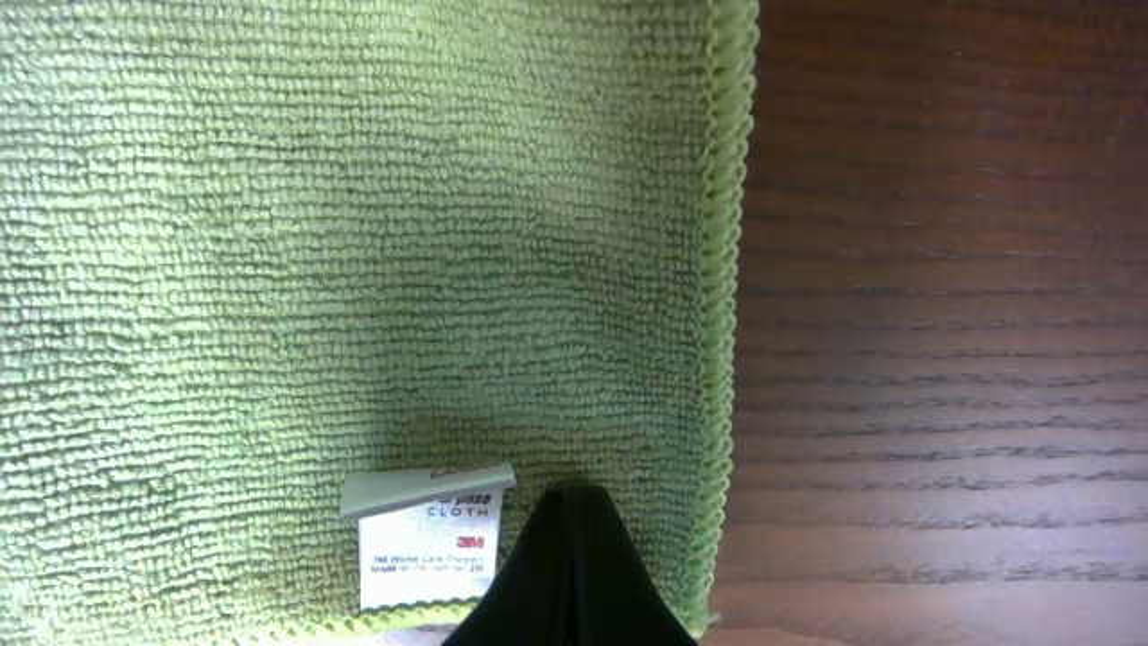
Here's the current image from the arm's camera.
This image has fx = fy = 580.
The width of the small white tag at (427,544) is 2.1 centimeters.
